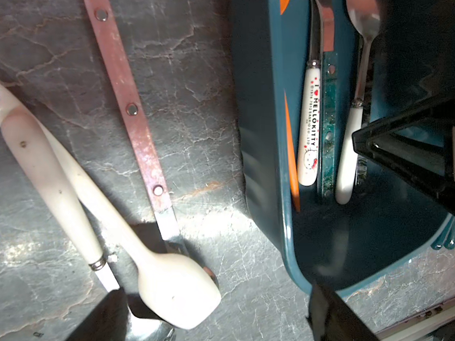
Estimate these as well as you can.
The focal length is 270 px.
Question: Camera view: the plain white handle at (348, 157) left or right of the gripper?
Answer: right

Question: Give the distance from the end effector fingertips to the white ceramic spoon at (179, 292).
Answer: around 7.3 cm

Question: The plain white handle at (348, 157): how far in front of the fingers, along the direction the hand points?
Answer: around 12.9 cm

